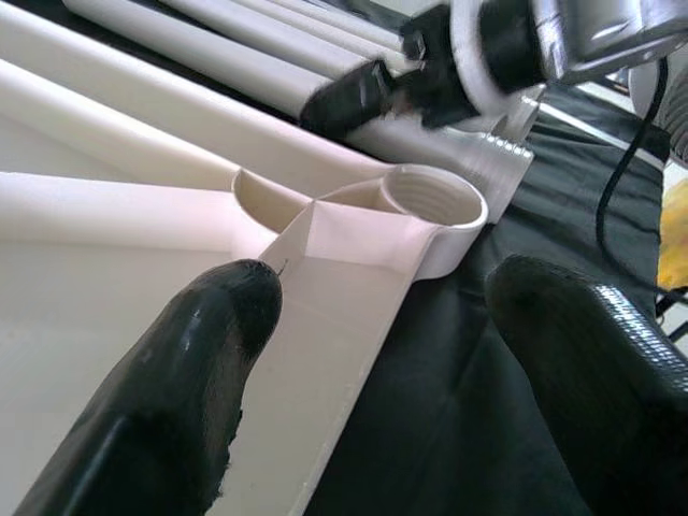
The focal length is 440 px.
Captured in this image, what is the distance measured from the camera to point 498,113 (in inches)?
9.13

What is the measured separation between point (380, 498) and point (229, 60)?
1.006 ft

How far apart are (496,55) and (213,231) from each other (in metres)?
0.15

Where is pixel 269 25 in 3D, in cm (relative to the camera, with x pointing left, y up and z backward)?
(6.9, 20.5, -38.4)

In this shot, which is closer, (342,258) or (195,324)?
(195,324)

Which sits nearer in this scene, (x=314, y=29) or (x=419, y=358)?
(x=419, y=358)

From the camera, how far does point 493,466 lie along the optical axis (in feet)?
0.52

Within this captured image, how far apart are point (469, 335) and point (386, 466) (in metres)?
0.08

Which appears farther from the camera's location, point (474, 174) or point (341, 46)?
point (341, 46)

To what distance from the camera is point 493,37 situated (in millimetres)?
201

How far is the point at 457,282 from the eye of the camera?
23.5cm

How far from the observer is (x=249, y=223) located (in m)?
0.19

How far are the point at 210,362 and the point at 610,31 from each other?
20.9 centimetres

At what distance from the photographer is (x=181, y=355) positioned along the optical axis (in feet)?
0.20

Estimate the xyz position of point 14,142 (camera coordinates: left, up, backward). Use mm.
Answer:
(162, 55, -210)

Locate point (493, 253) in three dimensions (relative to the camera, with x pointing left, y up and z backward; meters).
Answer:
(-0.088, 0.002, -0.262)

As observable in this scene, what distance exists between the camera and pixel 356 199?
8.69 inches

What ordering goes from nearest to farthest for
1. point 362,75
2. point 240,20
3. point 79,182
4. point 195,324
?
point 195,324 < point 79,182 < point 362,75 < point 240,20

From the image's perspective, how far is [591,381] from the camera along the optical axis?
0.217ft

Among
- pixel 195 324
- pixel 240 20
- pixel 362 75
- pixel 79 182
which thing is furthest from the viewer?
pixel 240 20

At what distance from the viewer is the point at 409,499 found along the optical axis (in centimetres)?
14.1

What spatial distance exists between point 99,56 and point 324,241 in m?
0.18

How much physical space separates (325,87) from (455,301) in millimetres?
152
